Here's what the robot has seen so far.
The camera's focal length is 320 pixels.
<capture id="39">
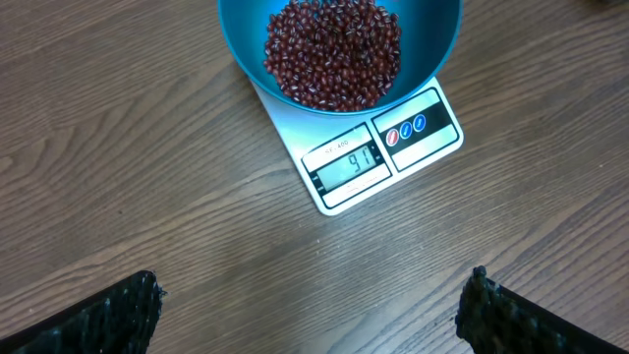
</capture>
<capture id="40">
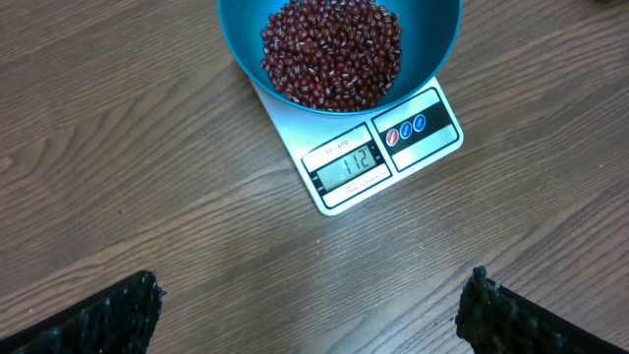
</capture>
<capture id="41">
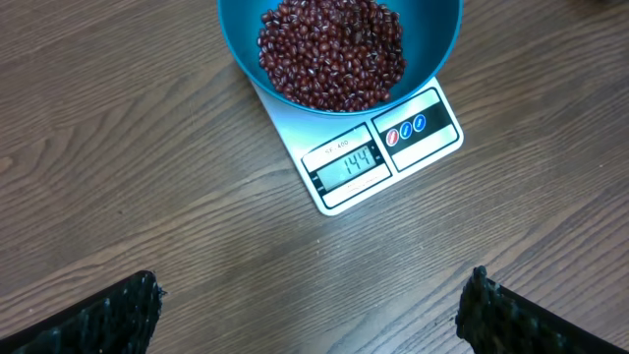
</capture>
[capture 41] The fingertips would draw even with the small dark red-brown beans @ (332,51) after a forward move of 20.3 cm.
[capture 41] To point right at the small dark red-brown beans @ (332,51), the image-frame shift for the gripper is up.
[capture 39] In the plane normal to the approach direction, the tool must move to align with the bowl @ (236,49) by 5.4 cm to the left and 5.5 cm up.
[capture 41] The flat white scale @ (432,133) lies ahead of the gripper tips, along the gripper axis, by 21.2 cm.
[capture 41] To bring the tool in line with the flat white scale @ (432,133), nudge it right.
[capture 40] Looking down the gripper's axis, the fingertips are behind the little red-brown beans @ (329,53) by 21.0 cm.
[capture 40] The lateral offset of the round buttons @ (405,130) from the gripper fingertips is 8.2 cm to the right.
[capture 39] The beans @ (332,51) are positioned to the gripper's right.
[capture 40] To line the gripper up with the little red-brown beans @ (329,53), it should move 1.1 cm to the right and 4.9 cm up.
